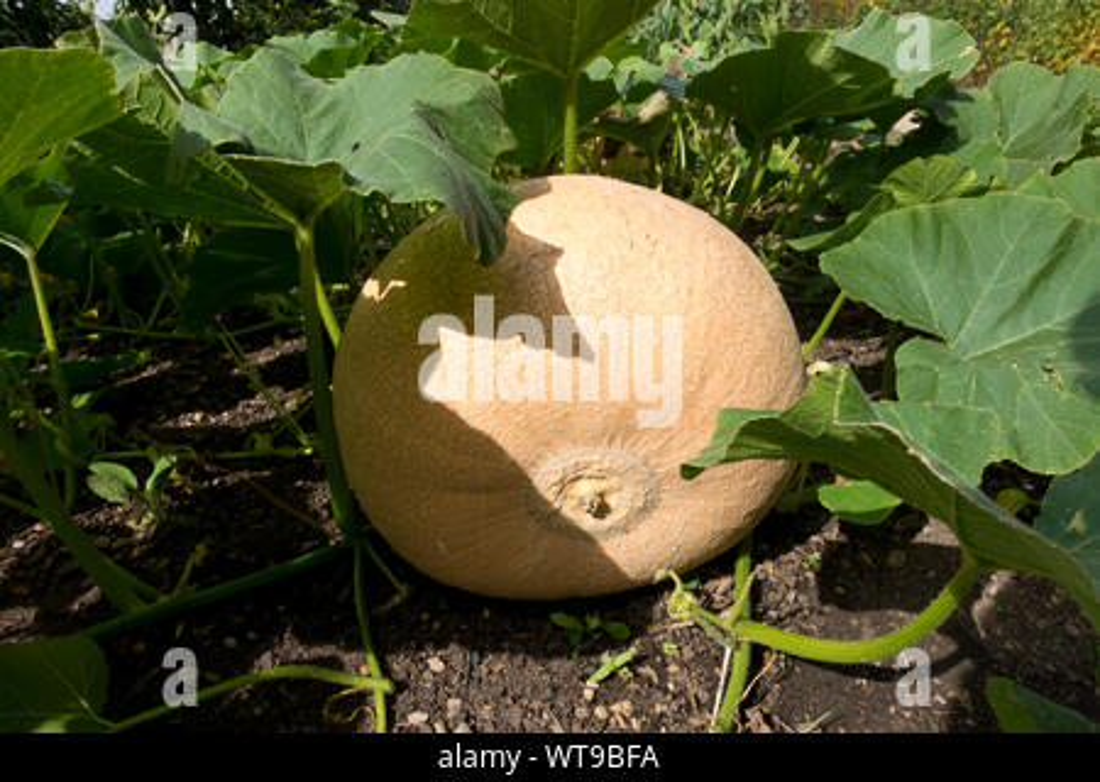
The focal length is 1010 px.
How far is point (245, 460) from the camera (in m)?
1.074
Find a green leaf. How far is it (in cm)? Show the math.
Pixel: (375, 138)
Edge pixels: (218, 108), (495, 160)
Apparent size = sqrt((495 - 218)**2 + (160 - 108)**2) = 282 px
Real size ~ 20.7 cm
Distance from the camera = focal length * real size / apparent size = 1010 * 20.7 / 282 = 74.1 cm
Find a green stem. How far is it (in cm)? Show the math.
Pixel: (321, 382)
Edge pixels: (299, 226), (350, 538)
Apparent size = sqrt((350 - 299)**2 + (538 - 226)**2) = 316 px
Real size ~ 26.0 cm
Distance from the camera = focal length * real size / apparent size = 1010 * 26.0 / 316 = 83.1 cm
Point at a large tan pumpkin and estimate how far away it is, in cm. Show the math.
Pixel: (561, 445)
Edge pixels: (350, 480), (781, 304)
Apparent size = sqrt((781 - 350)**2 + (480 - 304)**2) = 466 px
Real size ~ 37.7 cm
Distance from the camera = focal length * real size / apparent size = 1010 * 37.7 / 466 = 81.7 cm
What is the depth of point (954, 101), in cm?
113.1
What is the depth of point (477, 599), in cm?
90.6
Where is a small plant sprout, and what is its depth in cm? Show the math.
Pixel: (587, 629)
Edge pixels: (551, 619), (629, 634)
Apparent size = sqrt((629 - 551)**2 + (634 - 619)**2) = 79 px
Real size ~ 6.8 cm
Distance from the camera = focal length * real size / apparent size = 1010 * 6.8 / 79 = 86.9 cm
